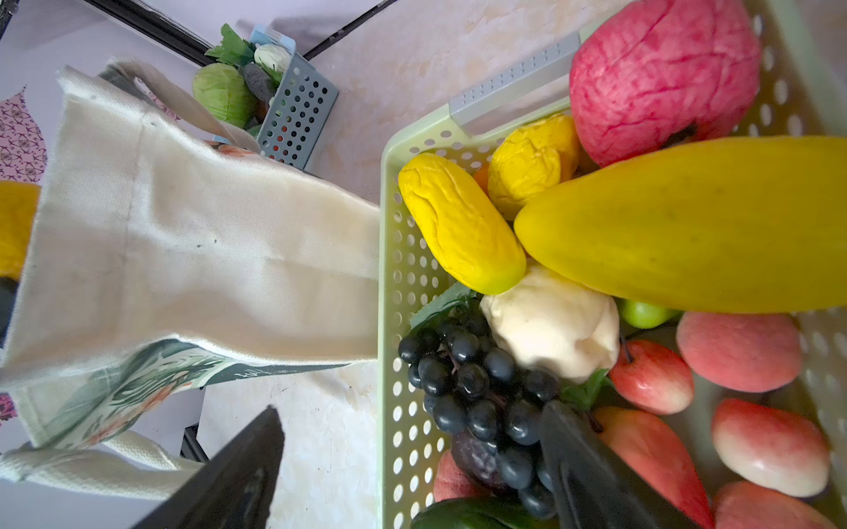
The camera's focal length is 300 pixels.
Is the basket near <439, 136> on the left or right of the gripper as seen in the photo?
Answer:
Right
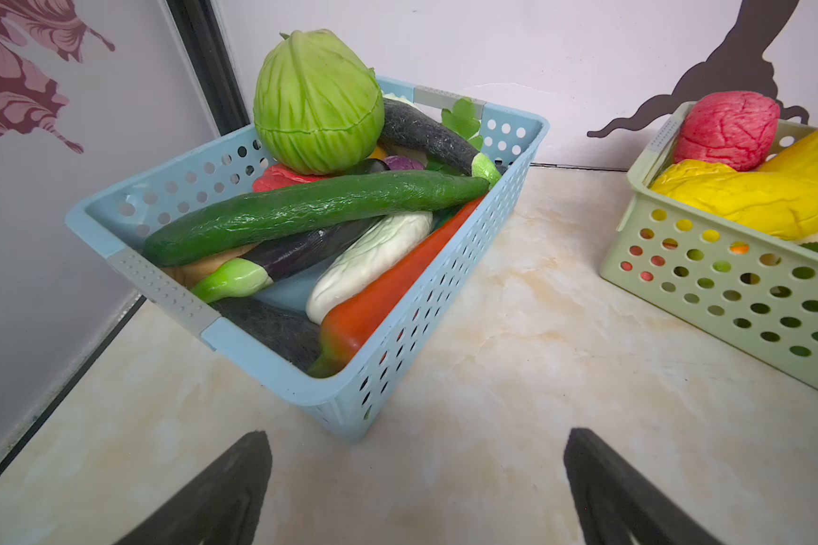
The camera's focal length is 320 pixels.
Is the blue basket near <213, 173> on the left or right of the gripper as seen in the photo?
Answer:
Left
